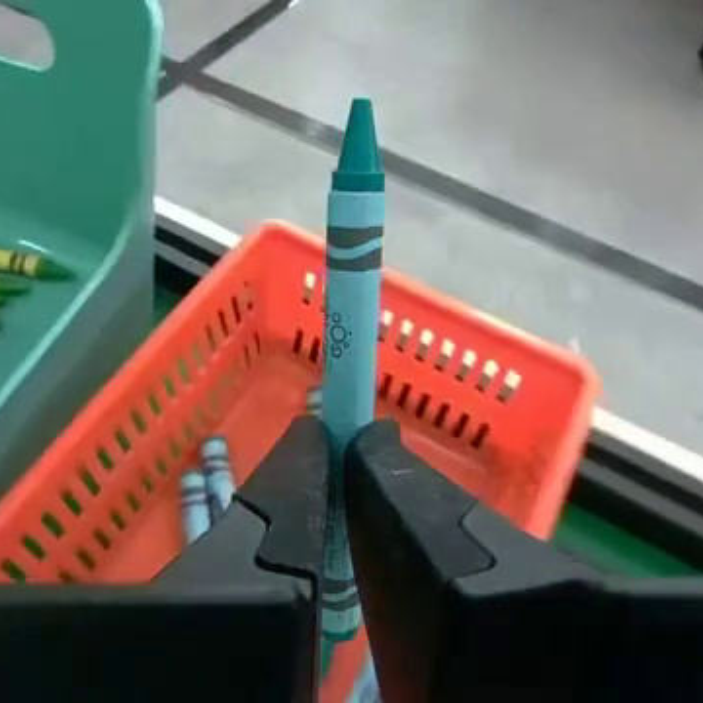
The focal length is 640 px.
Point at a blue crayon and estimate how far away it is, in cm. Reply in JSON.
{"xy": [358, 184], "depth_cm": 9.1}
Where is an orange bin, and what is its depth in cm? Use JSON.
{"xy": [483, 391], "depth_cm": 19.6}
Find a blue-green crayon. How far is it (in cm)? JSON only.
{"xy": [194, 481], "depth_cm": 20.1}
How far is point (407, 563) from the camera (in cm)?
7.2
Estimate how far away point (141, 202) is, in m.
0.168
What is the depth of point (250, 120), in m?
1.692
